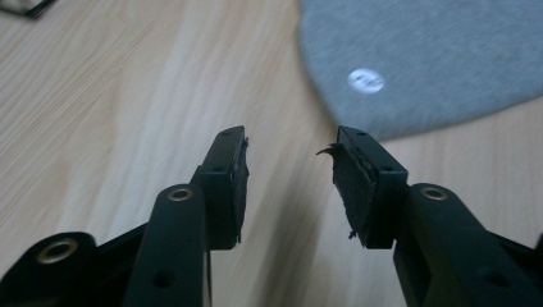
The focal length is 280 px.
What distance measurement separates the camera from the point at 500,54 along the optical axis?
0.16m

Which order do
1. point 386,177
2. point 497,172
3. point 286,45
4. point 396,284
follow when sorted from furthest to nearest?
point 286,45 → point 497,172 → point 396,284 → point 386,177

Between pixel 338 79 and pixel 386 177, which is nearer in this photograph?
pixel 386 177

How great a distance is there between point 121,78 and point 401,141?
151 millimetres

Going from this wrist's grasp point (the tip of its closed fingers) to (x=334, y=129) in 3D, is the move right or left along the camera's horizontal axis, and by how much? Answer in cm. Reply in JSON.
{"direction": "right", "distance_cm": 2.2}

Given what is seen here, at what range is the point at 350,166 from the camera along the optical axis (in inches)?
3.57

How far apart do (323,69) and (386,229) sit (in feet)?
0.33

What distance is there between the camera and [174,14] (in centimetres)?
17.3

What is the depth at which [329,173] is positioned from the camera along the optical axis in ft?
0.42

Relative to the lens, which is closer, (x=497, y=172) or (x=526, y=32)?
(x=497, y=172)

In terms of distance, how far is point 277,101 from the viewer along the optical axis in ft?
0.48

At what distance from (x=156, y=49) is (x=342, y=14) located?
0.12 metres

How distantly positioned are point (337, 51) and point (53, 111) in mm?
155

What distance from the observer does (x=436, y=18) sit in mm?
176

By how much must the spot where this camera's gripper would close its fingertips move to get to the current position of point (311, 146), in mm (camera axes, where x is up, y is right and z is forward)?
(10, 9, 22)

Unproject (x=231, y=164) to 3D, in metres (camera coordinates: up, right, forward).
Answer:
(-0.003, -0.011, 0.079)

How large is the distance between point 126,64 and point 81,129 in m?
0.04

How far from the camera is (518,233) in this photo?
0.12 metres

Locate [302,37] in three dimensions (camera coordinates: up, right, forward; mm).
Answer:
(68, 19, 164)

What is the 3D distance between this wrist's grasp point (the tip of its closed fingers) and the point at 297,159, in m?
0.02

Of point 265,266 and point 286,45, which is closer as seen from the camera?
point 265,266

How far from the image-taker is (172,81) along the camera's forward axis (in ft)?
0.49

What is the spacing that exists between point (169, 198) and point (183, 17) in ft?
0.47

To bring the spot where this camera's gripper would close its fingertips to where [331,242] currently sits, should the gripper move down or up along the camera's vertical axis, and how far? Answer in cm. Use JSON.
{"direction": "down", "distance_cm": 3.1}

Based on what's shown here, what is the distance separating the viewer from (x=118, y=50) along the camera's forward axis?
0.522 ft

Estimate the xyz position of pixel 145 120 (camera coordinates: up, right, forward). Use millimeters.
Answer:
(16, -62, 138)

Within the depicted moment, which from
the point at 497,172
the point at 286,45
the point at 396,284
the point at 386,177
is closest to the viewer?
the point at 386,177
